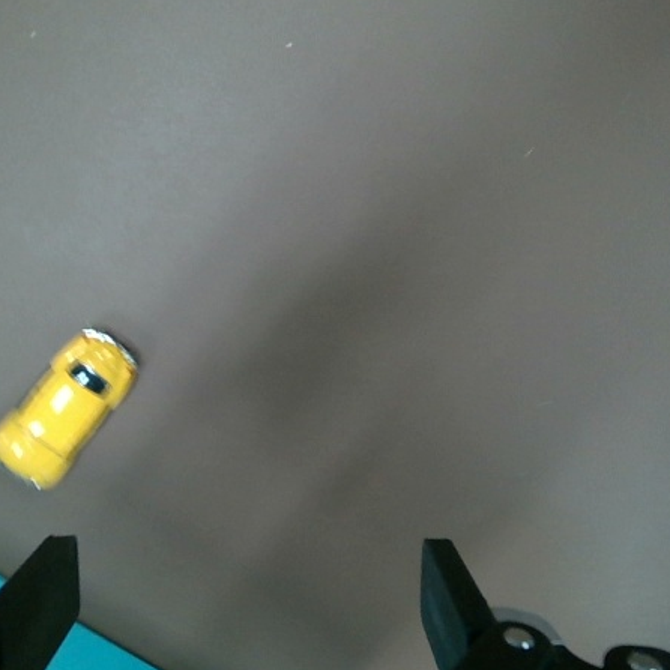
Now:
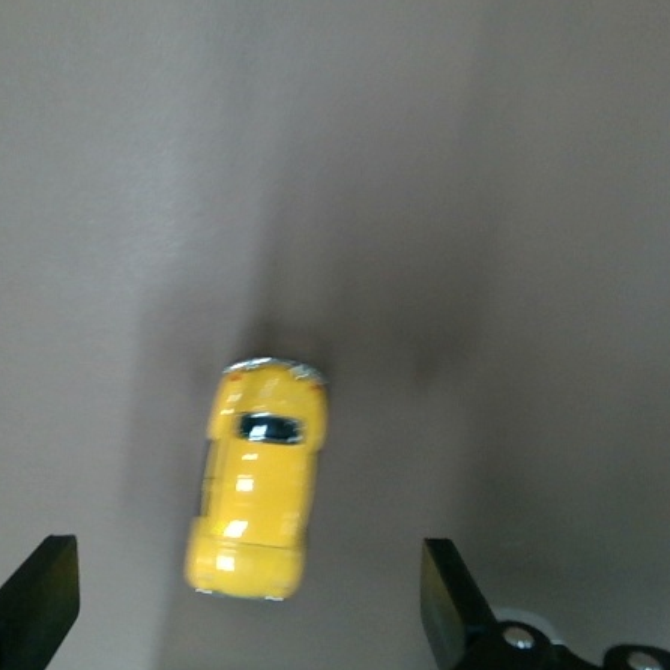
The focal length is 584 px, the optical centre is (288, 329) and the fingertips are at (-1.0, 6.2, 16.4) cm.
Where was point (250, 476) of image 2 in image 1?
[61, 400]
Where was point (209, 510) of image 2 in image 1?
[26, 407]
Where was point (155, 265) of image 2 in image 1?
[75, 246]
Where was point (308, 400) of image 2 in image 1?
[122, 376]
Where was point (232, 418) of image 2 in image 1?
[70, 360]
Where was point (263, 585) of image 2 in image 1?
[32, 472]
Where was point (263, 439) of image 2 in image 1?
[82, 384]
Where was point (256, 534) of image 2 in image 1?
[46, 437]
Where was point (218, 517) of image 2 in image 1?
[28, 414]
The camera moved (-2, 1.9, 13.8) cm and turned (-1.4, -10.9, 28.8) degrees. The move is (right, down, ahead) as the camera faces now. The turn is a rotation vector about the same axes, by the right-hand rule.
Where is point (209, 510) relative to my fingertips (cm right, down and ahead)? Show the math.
Same point in image 1: (26, 407)
Lens distortion: small
Corrected for the turn = (26, 407) rotated by (1.4, 10.9, -28.8) degrees = (208, 472)
Parallax in y = 472 - 510 = -38 px
Pixels from centre = 472 - 329 = 143 px
Depth = (focal length · move down - pixels from centre · move ahead) / parallax = (584 · 1.9 - 143 · 13.8) / (-38) = (1109.6 - 1973.4) / (-38) = -863.8 / (-38) = 22.7 cm
Right of the camera = (x - centre x) · depth / focal length = (209 - 288) · 22.7 / 584 = -3.1 cm
Down from the camera = (y - centre y) · depth / focal length = (510 - 329) · 22.7 / 584 = 7.0 cm
From the fingertips = (right, down, depth) - fingertips = (-3.1, 7.0, 22.7) - (-1.0, 6.2, 16.4) = (-2.1, 0.8, 6.3) cm
Would closing now pinch that exact spot? no
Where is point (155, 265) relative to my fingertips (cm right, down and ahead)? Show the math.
Same point in image 1: (75, 246)
Lens distortion: small
Corrected for the turn = (75, 246) rotated by (1.4, 10.9, -28.8) degrees = (174, 318)
Parallax in y = 318 - 265 = 53 px
Pixels from centre = 318 - 329 = -11 px
Depth = (focal length · move down - pixels from centre · move ahead) / parallax = (584 · 1.9 - (-11) · 13.8) / 53 = (1109.6 - (-151.8)) / 53 = 1261.4 / 53 = 23.8 cm
Right of the camera = (x - centre x) · depth / focal length = (155 - 288) · 23.8 / 584 = -5.4 cm
Down from the camera = (y - centre y) · depth / focal length = (265 - 329) · 23.8 / 584 = -2.6 cm
From the fingertips = (right, down, depth) - fingertips = (-5.4, -2.6, 23.8) - (-1.0, 6.2, 16.4) = (-4.4, -8.8, 7.4) cm
Would closing now pinch that exact spot? no
